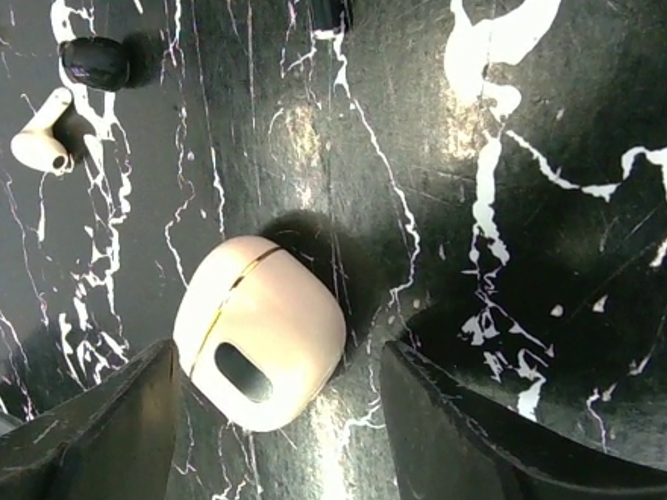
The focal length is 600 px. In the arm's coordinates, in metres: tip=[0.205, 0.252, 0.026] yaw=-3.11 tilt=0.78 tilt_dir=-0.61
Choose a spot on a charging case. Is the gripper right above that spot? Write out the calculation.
Charging case: at (258, 332)
Going straight down, the gripper lands at: (276, 356)
Offset right in the picture ≈ -0.003 m
Offset up in the picture ≈ 0.007 m
Picture right, in the arm's axes = (cos(yaw), sin(yaw)) = (cos(-3.11), sin(-3.11)) = (-1.000, -0.032)
Picture up, in the arm's axes = (-sin(yaw), cos(yaw)) = (0.032, -1.000)
Move = offset right × picture right + offset up × picture up = -0.003 × (-1.000, -0.032) + 0.007 × (0.032, -1.000) = (0.003, -0.007) m
Goal = tip + move = (0.205, 0.252) + (0.003, -0.007) = (0.208, 0.245) m
Length of the move = √(0.003² + (-0.007)²) = 0.008 m
Lined up (within 0.02 m)? 0.008 < 0.02, so yes
